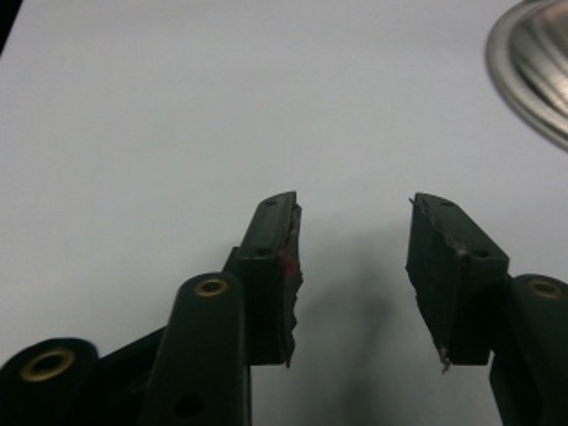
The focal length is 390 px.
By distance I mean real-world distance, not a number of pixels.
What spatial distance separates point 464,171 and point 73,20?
0.240 meters

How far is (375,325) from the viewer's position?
108mm

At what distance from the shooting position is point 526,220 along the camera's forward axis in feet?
0.387

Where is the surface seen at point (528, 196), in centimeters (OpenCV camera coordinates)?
(8.3, -0.6, 12.3)

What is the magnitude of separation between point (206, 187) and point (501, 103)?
4.82 inches

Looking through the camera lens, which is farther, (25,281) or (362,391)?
(25,281)

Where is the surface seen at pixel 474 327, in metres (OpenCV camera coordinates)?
(0.032, 0.019, 0.062)

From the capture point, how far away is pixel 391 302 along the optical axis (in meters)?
0.111

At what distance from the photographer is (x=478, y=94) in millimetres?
155

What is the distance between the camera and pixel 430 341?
0.336ft

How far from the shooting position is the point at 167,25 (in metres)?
0.222

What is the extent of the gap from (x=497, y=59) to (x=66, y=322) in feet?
0.631

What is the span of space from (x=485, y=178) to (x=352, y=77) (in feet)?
0.251

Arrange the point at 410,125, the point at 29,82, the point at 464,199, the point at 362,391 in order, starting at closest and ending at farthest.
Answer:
the point at 362,391 < the point at 464,199 < the point at 410,125 < the point at 29,82

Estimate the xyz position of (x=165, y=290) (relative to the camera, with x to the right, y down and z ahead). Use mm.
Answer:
(-37, 24, 125)

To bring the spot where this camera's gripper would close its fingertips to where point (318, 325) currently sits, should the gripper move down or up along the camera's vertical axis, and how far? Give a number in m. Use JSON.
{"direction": "down", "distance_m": 0.026}

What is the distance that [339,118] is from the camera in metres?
0.158

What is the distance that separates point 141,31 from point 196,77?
0.202 ft

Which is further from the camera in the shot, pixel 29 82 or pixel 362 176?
pixel 29 82

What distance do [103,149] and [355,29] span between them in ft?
0.441

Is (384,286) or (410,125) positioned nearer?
(384,286)

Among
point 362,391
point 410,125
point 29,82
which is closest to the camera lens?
point 362,391

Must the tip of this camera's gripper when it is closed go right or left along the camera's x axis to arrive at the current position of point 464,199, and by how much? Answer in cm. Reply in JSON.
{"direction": "right", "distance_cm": 4.1}

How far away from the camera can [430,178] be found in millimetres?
134

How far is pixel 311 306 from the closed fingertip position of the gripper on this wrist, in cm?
2.5

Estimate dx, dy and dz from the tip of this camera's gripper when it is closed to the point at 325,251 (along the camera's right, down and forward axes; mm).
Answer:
(-7, 6, 12)

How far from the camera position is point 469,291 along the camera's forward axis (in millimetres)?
60
